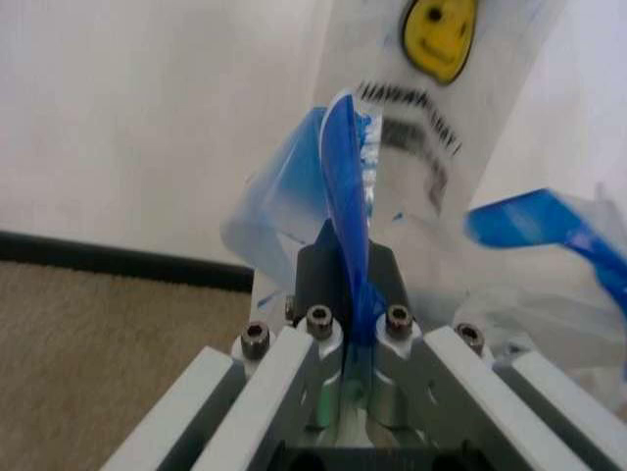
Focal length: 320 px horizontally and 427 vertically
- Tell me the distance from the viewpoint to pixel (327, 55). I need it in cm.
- about 37.0 cm
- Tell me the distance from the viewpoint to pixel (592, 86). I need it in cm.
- about 43.6 cm
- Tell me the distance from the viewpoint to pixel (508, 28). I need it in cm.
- about 39.3 cm
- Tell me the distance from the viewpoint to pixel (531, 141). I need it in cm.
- about 47.5 cm
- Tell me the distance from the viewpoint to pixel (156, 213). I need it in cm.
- about 51.1 cm
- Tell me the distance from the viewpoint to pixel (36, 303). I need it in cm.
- about 51.3 cm
